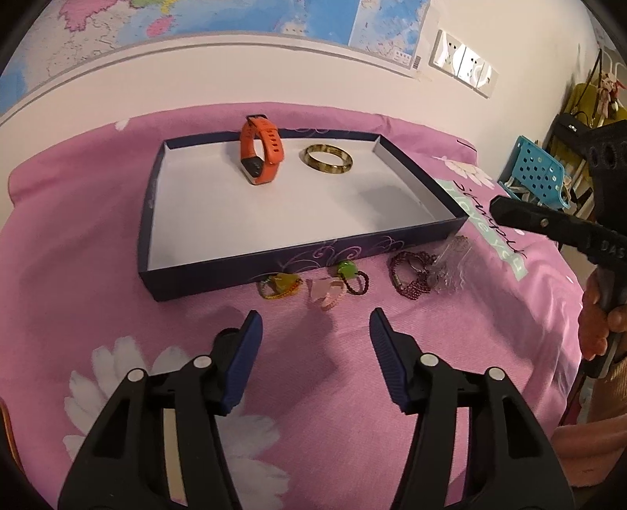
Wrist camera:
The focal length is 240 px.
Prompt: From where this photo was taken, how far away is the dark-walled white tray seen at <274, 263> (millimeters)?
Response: 150 mm

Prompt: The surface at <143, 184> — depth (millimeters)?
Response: 201 mm

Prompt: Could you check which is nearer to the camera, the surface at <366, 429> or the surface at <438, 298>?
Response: the surface at <366, 429>

